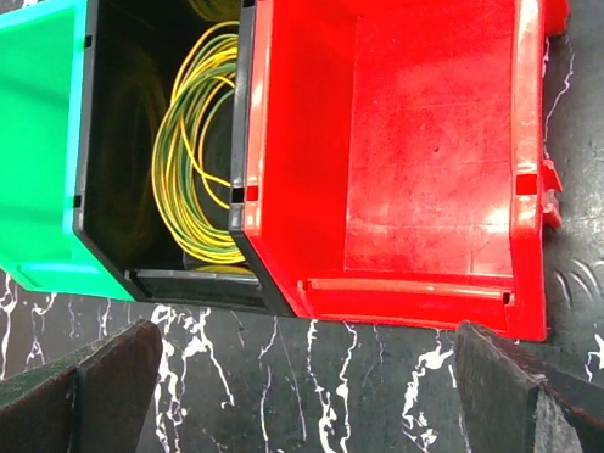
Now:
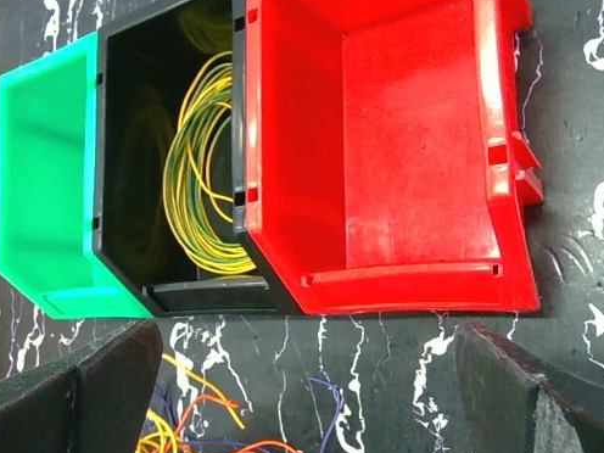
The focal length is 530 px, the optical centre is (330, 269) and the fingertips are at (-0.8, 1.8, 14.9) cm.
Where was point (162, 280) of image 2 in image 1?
[146, 262]
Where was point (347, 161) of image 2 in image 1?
[353, 156]
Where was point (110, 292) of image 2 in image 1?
[89, 271]
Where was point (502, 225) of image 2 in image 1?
[521, 255]
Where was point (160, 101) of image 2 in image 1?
[153, 68]
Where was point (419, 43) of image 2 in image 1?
[441, 35]
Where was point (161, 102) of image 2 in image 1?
[154, 70]
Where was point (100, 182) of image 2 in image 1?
[84, 156]
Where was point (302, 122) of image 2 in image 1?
[309, 113]
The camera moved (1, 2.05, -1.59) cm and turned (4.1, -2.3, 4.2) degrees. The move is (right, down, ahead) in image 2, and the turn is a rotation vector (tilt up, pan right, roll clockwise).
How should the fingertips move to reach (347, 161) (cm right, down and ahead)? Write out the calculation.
Match in image 1: (353, 156)
Lens distortion: small
With the camera's turn undone = (353, 156) rotated by (-4.1, 2.3, -4.2) degrees = (367, 193)
Shift in y = 193 − 161 = 32 px
Pixels from centre = 193 − 269 = -76 px
Depth = (focal length × move down − pixels from centre × move ahead) / shift = (530 × 2.05 − (-76) × (-1.59)) / 32 = (1086.5 − 120.84) / 32 = 965.66 / 32 = 30.2 cm
Right of the camera = (x − centre x) × depth / focal length = (347 − 330) × 30.2 / 530 = 1.0 cm
Down from the camera = (y − centre y) × depth / focal length = (161 − 269) × 30.2 / 530 = -6.2 cm
Offset = (right, down, depth) − fingertips = (1.0, -6.2, 30.2) − (-0.8, 1.8, 14.9) = (1.8, -8.0, 15.3) cm
Between the fingers? no
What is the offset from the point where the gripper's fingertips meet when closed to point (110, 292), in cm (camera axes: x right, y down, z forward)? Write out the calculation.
Match in image 1: (89, 271)
Lens distortion: small
With the camera's turn undone = (89, 271) rotated by (-4.1, 2.3, -4.2) degrees = (115, 325)
Shift in y = 325 − 292 = 33 px
Pixels from centre = 325 − 269 = 56 px
Depth = (focal length × move down − pixels from centre × move ahead) / shift = (530 × 2.05 − 56 × (-1.59)) / 33 = (1086.5 − (-89.04)) / 33 = 1175.54 / 33 = 35.6 cm
Right of the camera = (x − centre x) × depth / focal length = (110 − 330) × 35.6 / 530 = -14.8 cm
Down from the camera = (y − centre y) × depth / focal length = (292 − 269) × 35.6 / 530 = 1.5 cm
Offset = (right, down, depth) − fingertips = (-14.8, 1.5, 35.6) − (-0.8, 1.8, 14.9) = (-14.0, -0.3, 20.7) cm
Between the fingers? no
